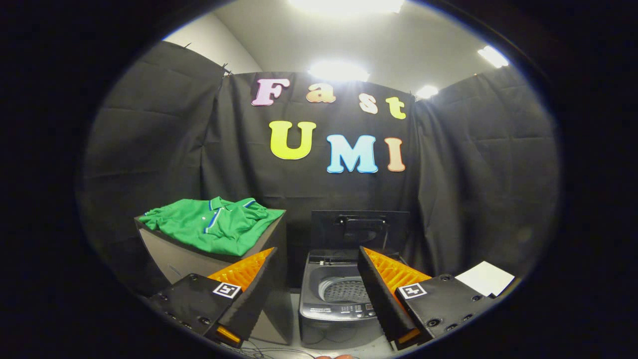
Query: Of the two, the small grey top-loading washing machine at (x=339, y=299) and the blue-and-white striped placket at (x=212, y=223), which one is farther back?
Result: The small grey top-loading washing machine.
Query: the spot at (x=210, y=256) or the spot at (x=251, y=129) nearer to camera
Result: The spot at (x=210, y=256).
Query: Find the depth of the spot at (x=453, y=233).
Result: Roughly 796 mm.
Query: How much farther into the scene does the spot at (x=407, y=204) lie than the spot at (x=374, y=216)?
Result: Roughly 652 mm.
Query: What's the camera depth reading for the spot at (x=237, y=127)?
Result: Roughly 966 mm.
